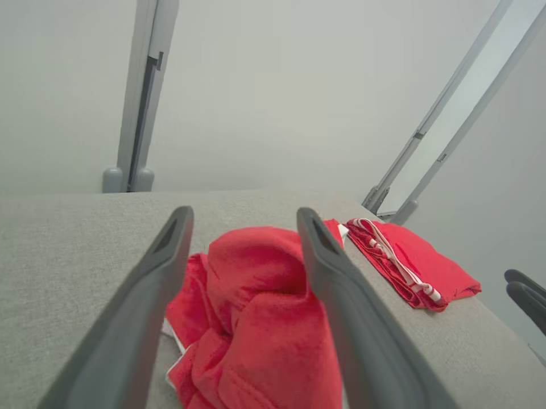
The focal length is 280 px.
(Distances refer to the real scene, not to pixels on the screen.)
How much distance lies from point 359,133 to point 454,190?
490 millimetres

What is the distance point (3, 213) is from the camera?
0.26 meters

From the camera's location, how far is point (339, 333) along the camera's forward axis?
0.07m

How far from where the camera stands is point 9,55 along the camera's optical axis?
1.246 ft

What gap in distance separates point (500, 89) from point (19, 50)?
1.38m

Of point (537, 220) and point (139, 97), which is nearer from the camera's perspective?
point (139, 97)

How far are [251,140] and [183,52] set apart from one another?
0.28 meters

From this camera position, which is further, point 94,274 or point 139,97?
point 139,97

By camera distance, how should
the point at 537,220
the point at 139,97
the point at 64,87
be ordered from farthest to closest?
the point at 537,220 → the point at 139,97 → the point at 64,87

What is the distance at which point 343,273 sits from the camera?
76 millimetres

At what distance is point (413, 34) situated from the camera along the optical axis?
0.81m

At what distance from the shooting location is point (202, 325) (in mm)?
212

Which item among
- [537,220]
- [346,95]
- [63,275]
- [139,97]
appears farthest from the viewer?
[537,220]

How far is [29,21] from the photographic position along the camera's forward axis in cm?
37.1

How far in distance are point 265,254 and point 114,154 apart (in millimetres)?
541

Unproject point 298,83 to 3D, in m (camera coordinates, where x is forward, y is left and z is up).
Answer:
(0.713, -0.065, 0.313)

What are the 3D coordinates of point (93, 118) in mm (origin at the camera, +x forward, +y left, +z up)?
(504, 347, 167)

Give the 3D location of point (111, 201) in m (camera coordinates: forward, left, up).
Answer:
(0.337, 0.205, 0.003)

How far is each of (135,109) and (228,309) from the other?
51.1 centimetres

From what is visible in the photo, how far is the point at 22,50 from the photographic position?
38.6 centimetres

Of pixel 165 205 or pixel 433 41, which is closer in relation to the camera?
pixel 165 205

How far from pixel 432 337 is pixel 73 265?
0.41 metres

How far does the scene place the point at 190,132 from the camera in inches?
25.11
